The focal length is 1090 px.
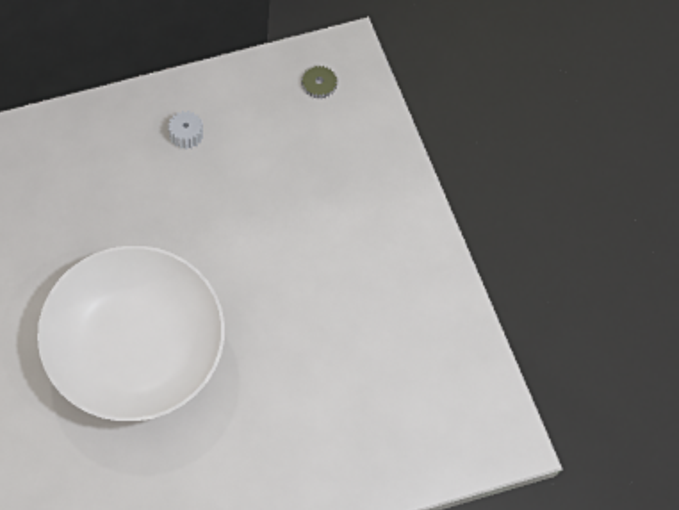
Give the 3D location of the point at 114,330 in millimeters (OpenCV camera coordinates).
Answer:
(-207, 70, 990)

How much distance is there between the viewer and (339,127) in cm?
110.8

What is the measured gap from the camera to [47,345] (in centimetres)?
95.2

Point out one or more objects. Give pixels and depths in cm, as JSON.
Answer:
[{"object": "bowl", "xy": [130, 334], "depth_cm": 99.0}, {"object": "gear", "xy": [186, 129], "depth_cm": 107.0}]

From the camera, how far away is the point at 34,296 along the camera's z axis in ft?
3.283

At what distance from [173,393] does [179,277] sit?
0.110 m

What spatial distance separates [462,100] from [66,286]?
1232 millimetres

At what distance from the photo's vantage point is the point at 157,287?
1.006 meters

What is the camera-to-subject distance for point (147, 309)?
100.2 cm

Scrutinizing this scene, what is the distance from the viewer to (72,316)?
3.222ft

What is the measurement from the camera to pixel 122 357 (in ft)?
3.216

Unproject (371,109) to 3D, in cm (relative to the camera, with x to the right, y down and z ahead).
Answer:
(3.1, -14.7, 112.0)

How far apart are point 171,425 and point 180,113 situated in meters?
0.316

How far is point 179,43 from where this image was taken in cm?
165.2

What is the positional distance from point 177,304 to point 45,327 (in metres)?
0.125
